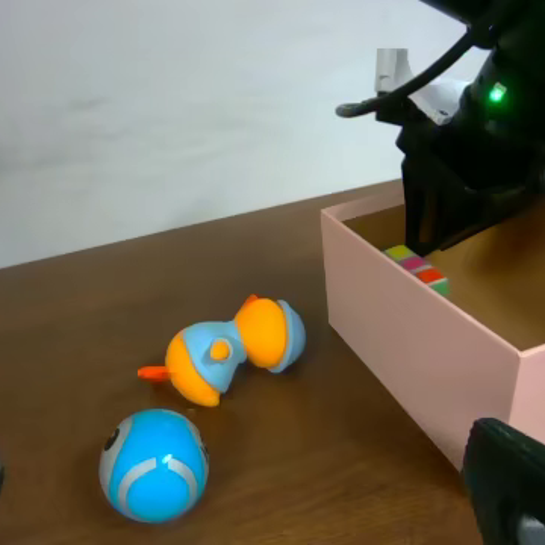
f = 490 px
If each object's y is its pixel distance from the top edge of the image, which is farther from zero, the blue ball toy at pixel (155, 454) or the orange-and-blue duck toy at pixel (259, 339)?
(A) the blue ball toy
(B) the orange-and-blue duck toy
(A)
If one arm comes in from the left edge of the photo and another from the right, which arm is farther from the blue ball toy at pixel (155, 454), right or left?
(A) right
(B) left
(A)
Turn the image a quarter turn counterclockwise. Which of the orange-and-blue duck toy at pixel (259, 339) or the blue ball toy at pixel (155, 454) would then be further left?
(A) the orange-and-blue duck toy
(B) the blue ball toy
(A)
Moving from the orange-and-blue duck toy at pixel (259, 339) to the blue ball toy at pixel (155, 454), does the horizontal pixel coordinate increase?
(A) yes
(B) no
(B)
